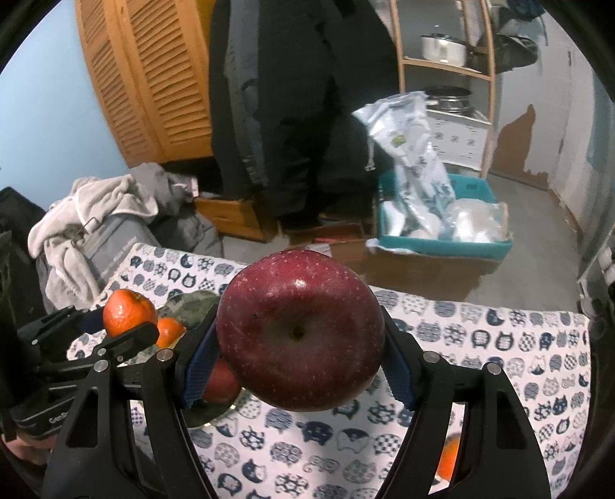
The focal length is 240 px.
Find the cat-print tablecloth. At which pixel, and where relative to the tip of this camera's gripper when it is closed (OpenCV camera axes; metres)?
(481, 338), offset (0.288, 0.106, 0.141)

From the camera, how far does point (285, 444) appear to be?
22.5 centimetres

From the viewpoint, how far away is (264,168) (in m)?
0.581

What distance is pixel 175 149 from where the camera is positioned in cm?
77.5

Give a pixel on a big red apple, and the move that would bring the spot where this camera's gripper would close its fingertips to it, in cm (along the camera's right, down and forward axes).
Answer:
(300, 307), offset (0.0, -1.6, -4.9)

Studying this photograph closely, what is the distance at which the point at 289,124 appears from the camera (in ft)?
1.511

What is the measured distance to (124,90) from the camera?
1.960 feet

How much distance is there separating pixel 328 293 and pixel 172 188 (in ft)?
3.010

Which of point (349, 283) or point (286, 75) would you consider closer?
point (349, 283)

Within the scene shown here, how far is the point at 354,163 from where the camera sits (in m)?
0.559

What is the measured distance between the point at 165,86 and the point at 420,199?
2.804 feet

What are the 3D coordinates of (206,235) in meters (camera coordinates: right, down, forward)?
(-0.399, -0.058, 0.988)

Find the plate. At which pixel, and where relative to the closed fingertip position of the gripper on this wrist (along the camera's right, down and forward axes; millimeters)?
(192, 303), offset (-207, 72, 296)

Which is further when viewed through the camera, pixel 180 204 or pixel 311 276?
pixel 180 204

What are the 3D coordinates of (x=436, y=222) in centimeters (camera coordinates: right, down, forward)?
(33.0, -6.2, 49.4)

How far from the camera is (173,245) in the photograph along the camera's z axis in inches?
33.54

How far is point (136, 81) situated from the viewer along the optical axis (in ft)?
1.835

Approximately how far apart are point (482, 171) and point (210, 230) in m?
1.080

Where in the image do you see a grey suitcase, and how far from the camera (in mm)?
(108,238), 497 mm

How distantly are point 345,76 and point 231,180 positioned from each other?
16.97 inches
